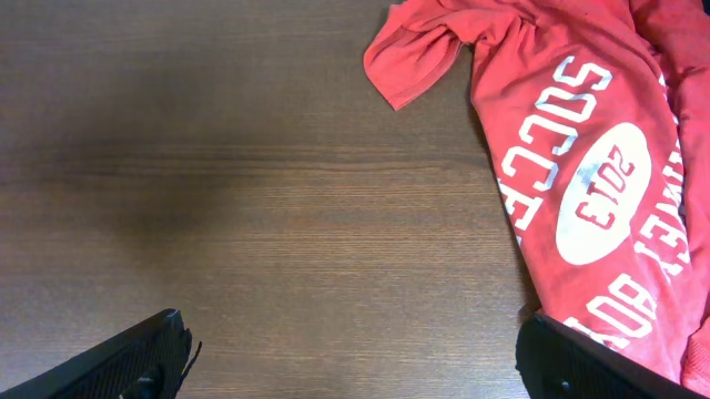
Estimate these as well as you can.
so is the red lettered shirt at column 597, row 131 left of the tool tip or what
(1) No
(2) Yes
(1)
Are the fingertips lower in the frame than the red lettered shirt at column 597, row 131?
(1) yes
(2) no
(1)
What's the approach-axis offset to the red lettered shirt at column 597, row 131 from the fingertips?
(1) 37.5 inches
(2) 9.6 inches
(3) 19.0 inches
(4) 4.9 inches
(2)
